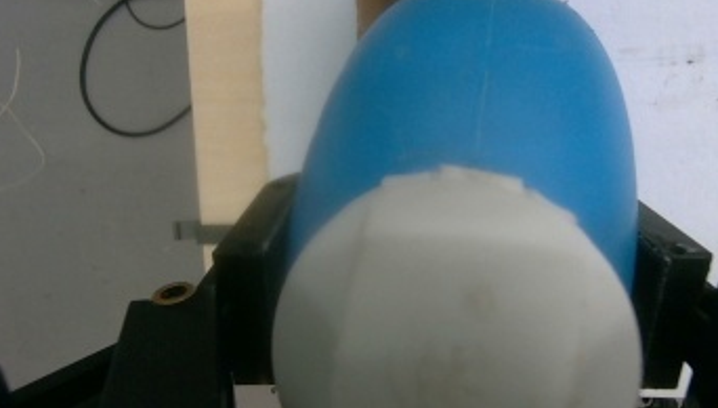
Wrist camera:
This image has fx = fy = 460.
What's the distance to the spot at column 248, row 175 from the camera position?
I'd estimate 18.2 inches.

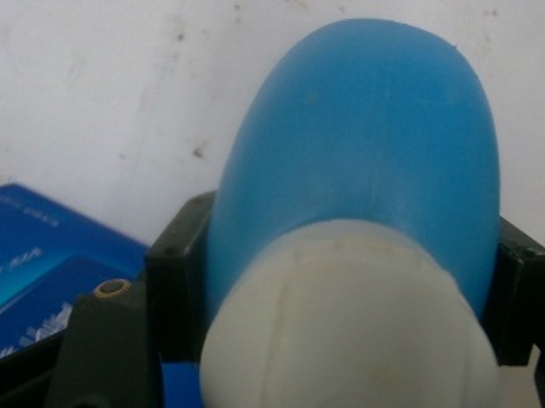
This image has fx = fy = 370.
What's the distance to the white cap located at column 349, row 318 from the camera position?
I'd estimate 2.1 inches.

